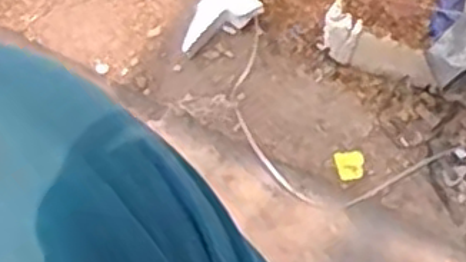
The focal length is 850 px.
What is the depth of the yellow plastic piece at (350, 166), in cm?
163.7
